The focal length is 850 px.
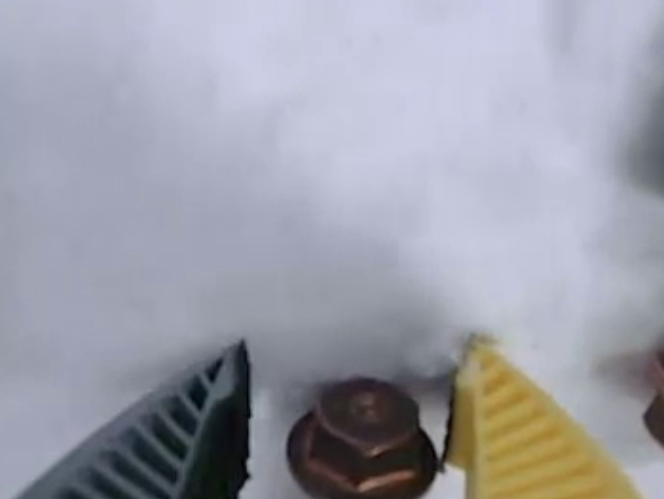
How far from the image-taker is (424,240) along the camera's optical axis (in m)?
0.11

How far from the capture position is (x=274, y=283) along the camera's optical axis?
0.371ft

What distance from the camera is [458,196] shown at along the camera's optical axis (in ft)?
0.35

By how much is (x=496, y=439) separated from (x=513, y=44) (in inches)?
1.84

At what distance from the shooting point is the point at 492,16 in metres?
0.10

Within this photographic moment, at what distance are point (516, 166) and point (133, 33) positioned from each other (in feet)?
0.16

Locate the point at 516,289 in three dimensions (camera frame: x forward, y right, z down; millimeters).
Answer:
(114, 25, 5)

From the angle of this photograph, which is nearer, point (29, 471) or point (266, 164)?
point (266, 164)

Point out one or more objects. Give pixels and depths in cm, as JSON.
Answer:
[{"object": "copper bolt", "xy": [359, 446], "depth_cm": 11.0}]

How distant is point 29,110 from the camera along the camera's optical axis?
10.2 centimetres

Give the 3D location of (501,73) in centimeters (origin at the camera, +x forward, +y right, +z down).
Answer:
(10.1, 2.0, -2.1)

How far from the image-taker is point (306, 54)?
0.327 feet

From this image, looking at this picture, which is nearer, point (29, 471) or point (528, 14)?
point (528, 14)

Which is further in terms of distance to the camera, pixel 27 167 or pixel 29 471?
pixel 29 471

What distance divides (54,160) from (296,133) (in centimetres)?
3.0

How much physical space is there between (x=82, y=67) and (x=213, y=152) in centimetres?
1.8

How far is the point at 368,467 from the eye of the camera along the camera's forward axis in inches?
4.36

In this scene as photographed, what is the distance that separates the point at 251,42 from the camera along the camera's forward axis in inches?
3.89
